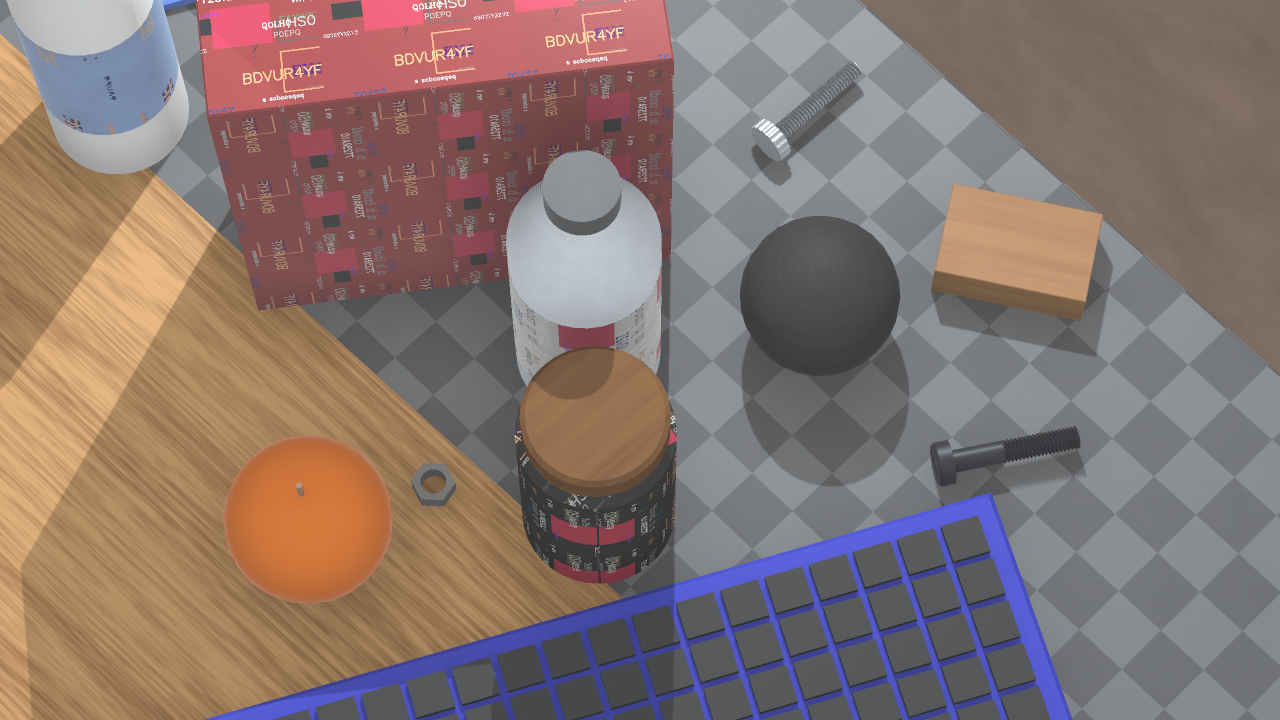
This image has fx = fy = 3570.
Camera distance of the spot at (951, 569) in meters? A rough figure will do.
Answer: 1.5 metres
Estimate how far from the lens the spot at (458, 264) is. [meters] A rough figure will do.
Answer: 1.5 metres
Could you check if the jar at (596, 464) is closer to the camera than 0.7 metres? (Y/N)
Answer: N
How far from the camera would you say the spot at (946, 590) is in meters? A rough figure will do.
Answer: 1.5 metres
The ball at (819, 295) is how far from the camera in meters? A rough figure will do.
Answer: 1.5 metres
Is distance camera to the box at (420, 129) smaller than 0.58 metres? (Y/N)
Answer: N
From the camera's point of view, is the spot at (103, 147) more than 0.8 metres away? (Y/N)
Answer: Y
